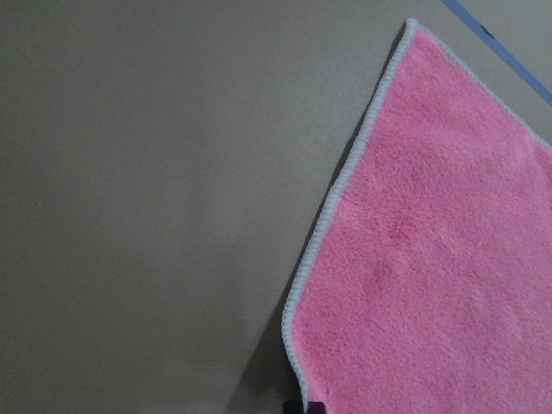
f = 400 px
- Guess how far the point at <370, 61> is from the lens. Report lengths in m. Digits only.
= 0.223
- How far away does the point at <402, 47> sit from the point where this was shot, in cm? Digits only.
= 23.4
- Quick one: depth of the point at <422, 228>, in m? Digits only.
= 0.218
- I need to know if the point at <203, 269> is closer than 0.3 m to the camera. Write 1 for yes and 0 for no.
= 1
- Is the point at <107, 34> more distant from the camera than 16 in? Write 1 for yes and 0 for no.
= 0
